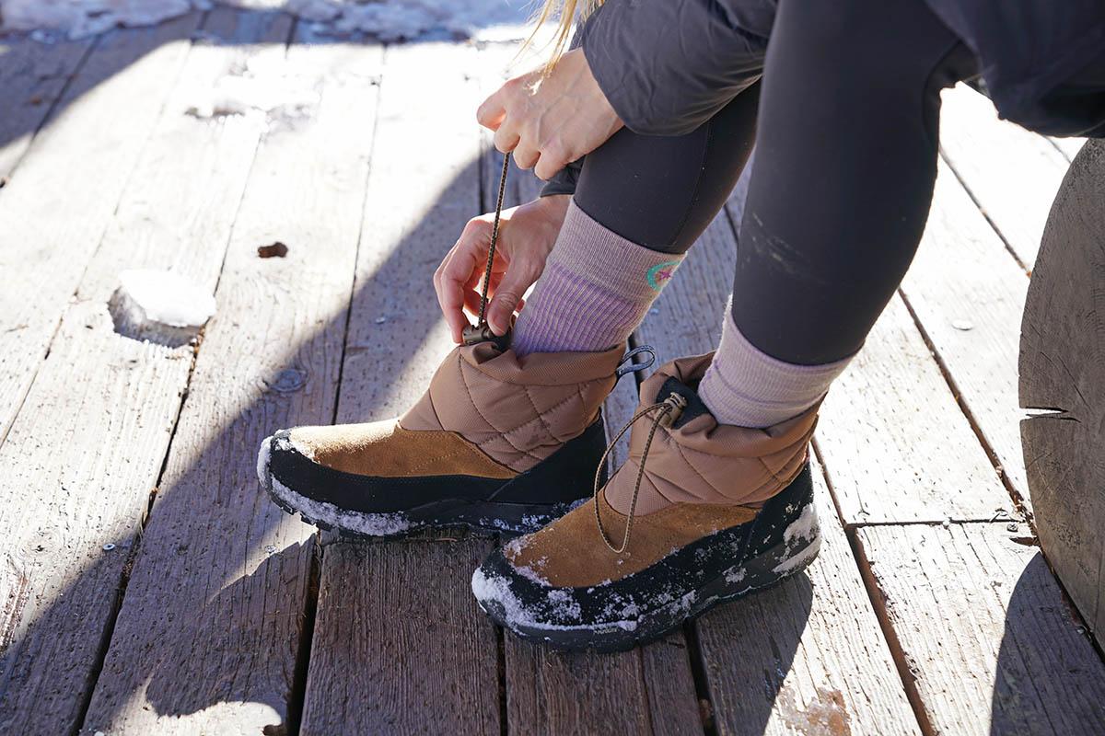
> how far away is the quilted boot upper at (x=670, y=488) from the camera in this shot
105.2 cm
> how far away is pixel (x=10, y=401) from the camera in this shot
129.0 cm
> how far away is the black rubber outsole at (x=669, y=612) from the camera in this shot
107.3 cm
